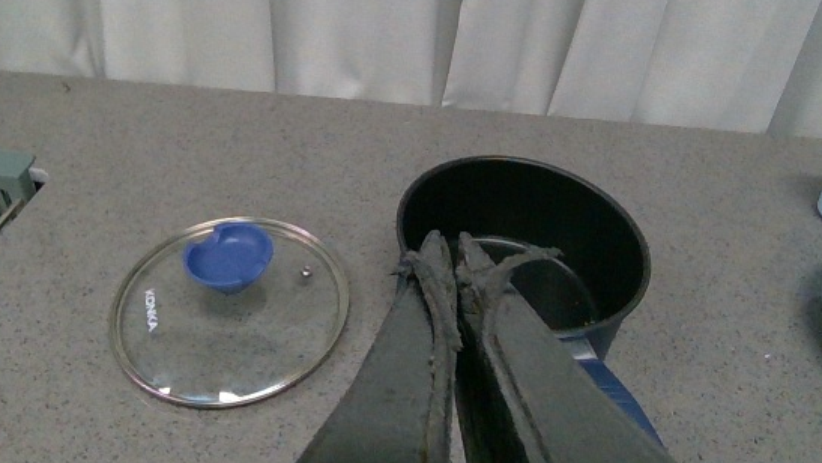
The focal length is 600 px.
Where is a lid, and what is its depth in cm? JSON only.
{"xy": [203, 348], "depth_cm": 41.1}
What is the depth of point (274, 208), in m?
0.539
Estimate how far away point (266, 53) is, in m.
0.684
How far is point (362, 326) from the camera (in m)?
0.437
